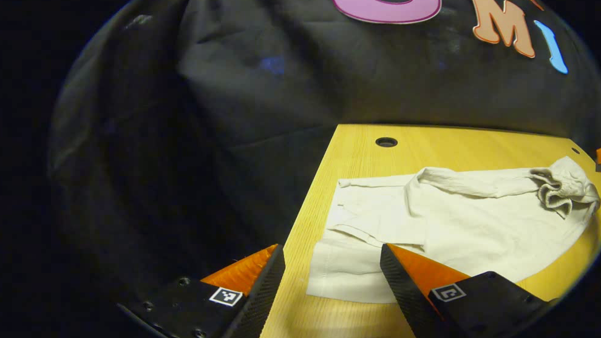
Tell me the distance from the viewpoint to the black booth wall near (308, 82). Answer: 46.1 centimeters
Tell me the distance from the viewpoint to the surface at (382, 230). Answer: 18.3 centimeters
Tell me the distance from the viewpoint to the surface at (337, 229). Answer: 19.9 centimeters
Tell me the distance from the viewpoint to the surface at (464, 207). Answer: 17.8 centimeters
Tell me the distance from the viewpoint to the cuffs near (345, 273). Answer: 14.7 centimeters
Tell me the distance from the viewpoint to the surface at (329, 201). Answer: 25.5 centimeters
